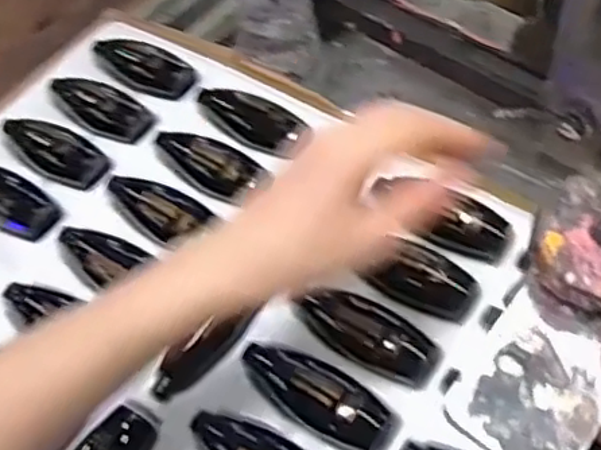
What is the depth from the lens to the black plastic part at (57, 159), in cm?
59.4
